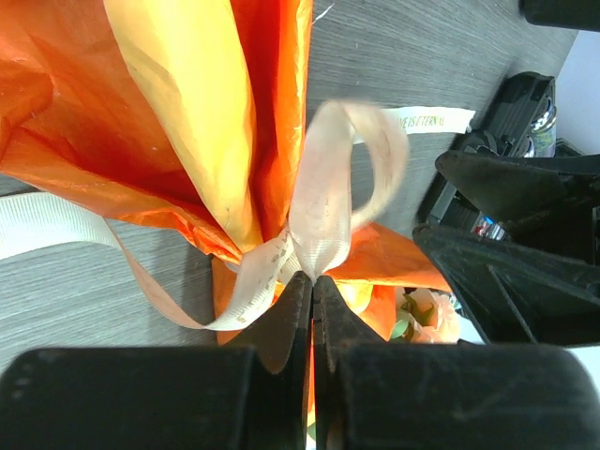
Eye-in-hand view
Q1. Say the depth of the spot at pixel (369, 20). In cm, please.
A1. 25.2 centimeters

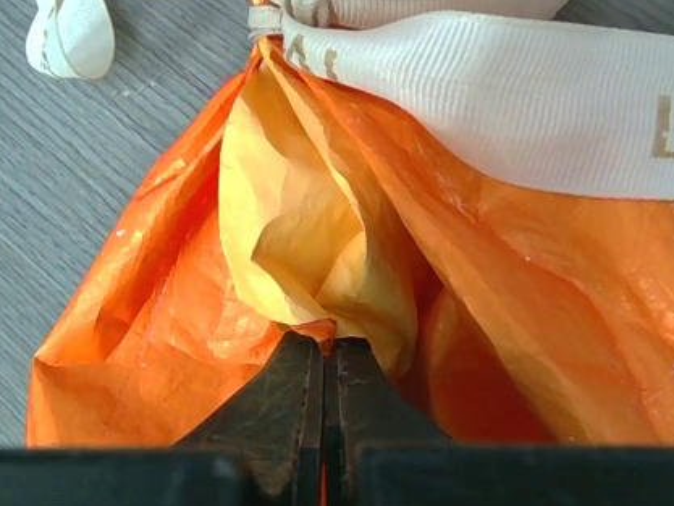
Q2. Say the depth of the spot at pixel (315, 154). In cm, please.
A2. 11.5 centimeters

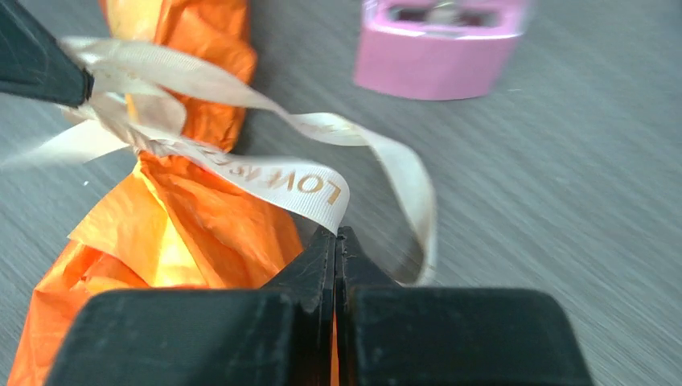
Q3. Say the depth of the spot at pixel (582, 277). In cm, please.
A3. 22.4 centimeters

